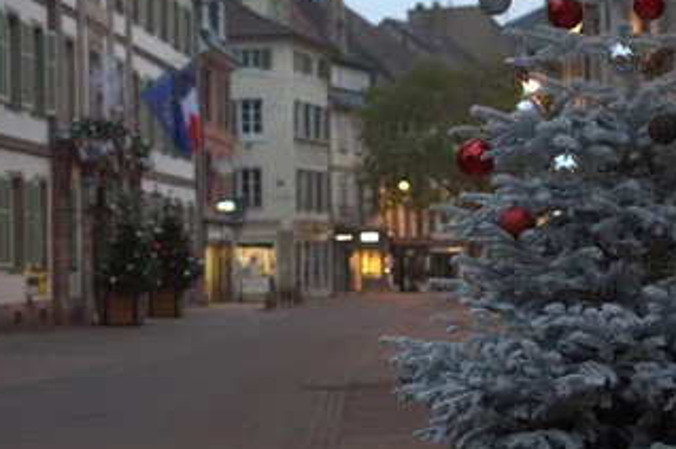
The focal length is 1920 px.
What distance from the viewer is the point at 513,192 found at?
6.95 m

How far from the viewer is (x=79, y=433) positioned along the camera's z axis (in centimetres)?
1700

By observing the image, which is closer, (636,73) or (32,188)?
(636,73)

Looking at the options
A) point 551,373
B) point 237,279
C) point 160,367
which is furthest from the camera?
point 237,279

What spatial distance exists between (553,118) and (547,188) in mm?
331

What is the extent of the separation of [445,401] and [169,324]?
3836cm

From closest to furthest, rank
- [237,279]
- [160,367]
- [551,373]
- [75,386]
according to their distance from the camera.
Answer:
[551,373]
[75,386]
[160,367]
[237,279]

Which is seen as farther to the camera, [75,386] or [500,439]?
[75,386]

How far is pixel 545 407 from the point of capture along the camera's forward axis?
21.8ft

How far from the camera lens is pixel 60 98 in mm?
43211

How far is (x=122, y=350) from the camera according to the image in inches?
1278

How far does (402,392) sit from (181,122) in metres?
35.8

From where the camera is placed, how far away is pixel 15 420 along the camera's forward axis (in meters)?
18.5

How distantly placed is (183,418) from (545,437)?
40.1ft

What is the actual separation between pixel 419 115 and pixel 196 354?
44.2 m

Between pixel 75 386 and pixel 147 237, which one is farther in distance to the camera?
pixel 147 237

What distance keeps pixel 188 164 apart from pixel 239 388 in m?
37.9

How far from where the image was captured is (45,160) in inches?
1663

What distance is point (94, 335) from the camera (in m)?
38.1

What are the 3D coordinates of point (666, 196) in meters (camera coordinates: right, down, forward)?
(1.17, -0.10, 6.93)

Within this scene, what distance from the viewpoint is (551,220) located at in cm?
700

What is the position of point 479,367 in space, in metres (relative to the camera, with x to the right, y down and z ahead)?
(0.49, 0.50, 6.76)

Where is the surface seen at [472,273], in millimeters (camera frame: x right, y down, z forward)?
(495, 179, 7107)
